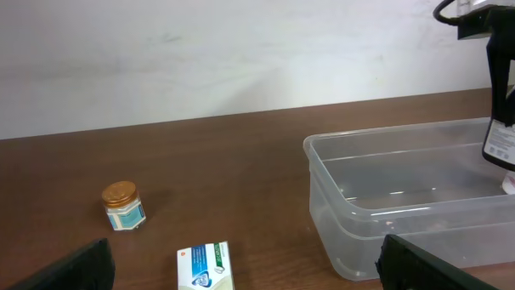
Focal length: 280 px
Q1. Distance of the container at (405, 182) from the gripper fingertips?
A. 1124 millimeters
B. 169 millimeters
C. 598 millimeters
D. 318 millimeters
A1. D.

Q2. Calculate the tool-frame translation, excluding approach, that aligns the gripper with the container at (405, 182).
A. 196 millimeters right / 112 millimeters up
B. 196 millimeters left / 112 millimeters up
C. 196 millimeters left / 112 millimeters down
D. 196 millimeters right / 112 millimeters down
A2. D.

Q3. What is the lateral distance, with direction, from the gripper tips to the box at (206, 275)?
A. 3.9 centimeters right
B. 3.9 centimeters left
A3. B.

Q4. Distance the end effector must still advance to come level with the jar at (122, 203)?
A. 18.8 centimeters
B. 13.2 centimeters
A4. A.

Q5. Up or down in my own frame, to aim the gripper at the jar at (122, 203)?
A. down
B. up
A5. A.

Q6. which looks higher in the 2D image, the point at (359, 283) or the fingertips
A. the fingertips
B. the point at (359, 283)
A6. A.

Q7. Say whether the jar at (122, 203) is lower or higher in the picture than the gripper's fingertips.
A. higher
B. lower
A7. A.

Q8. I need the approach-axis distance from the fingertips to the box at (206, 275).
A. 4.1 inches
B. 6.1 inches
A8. A.

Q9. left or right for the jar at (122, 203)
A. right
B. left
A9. B.

